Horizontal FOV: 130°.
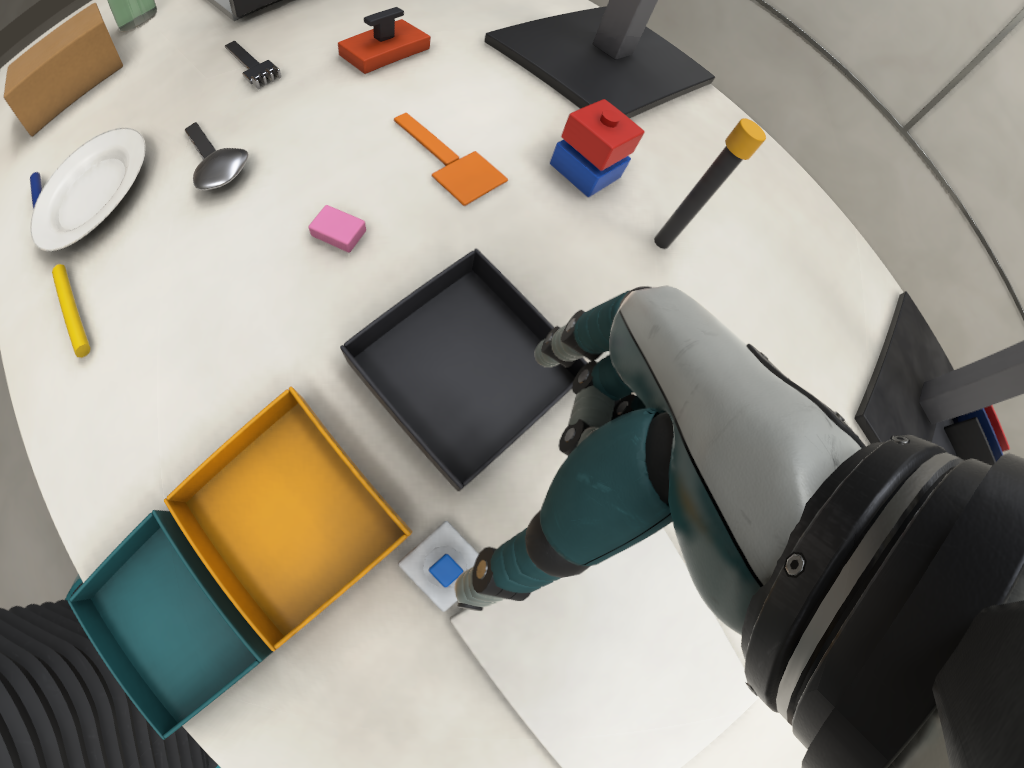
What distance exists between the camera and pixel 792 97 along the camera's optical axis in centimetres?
144.3

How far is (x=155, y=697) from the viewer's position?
198mm

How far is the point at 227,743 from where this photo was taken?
20.5 centimetres

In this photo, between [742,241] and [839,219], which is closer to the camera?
[742,241]

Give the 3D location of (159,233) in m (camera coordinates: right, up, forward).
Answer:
(-0.315, 0.135, 0.302)

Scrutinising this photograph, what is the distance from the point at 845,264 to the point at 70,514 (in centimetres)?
83.7

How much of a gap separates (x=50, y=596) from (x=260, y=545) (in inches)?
51.28

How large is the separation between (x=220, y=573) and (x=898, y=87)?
7.456ft

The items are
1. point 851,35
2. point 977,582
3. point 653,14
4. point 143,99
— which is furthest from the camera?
point 653,14

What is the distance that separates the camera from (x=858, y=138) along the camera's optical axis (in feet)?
4.35

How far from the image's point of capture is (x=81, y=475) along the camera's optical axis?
23.6cm

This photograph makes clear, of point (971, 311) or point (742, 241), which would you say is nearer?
point (742, 241)

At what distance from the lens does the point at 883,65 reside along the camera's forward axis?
101.5cm

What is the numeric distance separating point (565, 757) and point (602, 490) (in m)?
0.28

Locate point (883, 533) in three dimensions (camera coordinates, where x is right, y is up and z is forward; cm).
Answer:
(5.2, -2.1, 4.6)

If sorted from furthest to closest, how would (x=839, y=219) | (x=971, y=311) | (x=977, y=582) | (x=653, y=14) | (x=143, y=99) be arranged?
(x=653, y=14)
(x=971, y=311)
(x=839, y=219)
(x=143, y=99)
(x=977, y=582)

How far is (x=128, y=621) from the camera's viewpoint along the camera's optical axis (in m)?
0.21

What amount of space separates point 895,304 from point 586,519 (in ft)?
2.06

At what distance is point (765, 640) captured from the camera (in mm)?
55

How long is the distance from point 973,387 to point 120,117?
1035 millimetres

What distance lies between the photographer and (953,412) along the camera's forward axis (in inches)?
13.80

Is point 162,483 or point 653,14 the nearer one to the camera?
point 162,483

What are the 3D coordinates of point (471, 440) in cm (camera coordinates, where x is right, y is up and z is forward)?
(-2.7, -3.8, 30.1)
